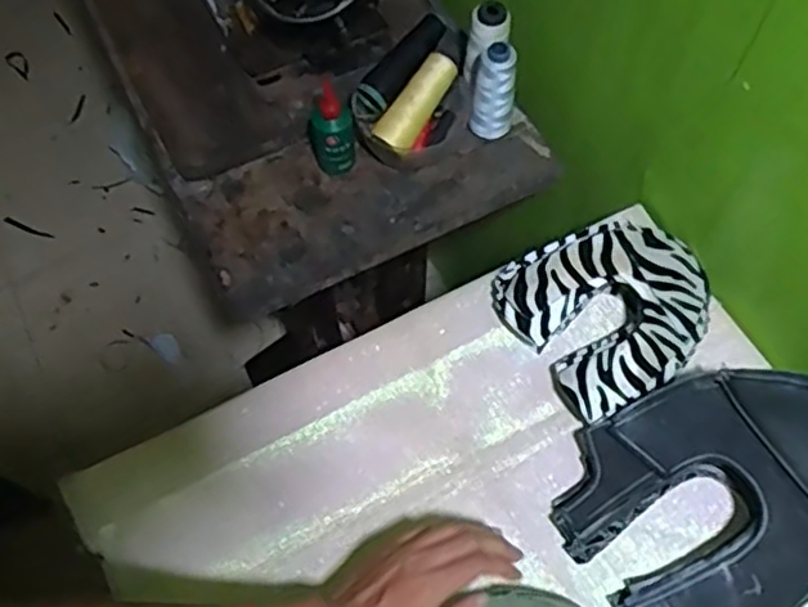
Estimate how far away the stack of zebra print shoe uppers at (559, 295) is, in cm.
70.1
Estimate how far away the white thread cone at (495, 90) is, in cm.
80.2
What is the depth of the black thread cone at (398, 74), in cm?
79.3
